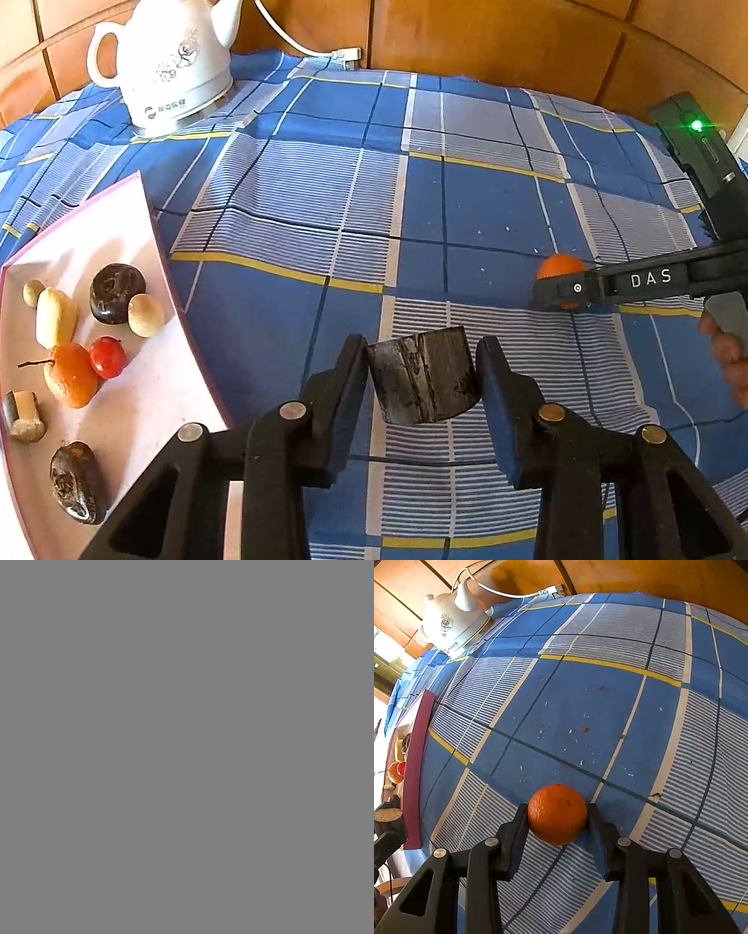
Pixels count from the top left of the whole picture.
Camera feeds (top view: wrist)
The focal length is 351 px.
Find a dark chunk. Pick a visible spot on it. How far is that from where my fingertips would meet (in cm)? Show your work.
Where the fingertips would meet: pixel (420, 343), depth ≈ 13.1 cm
Dark chunk: pixel (422, 381), depth ≈ 10.1 cm
Forward = object depth − fingertip depth = 10.1 − 13.1 = -3.0 cm
Right of the fingertips ≈ 0.1 cm
Down from the fingertips ≈ 0.4 cm
Distance = √(forward² + right² + down²) = √((-3.0)² + 0.1² + 0.4²) = 3.0 cm
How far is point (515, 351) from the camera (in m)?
0.21
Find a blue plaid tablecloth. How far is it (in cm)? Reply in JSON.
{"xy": [480, 210], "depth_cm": 29.1}
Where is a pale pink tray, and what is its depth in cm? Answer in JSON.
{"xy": [157, 391], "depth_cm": 14.9}
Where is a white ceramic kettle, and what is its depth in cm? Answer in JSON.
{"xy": [168, 70], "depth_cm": 26.3}
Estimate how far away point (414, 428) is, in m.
0.17
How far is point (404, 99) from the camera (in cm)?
39.8
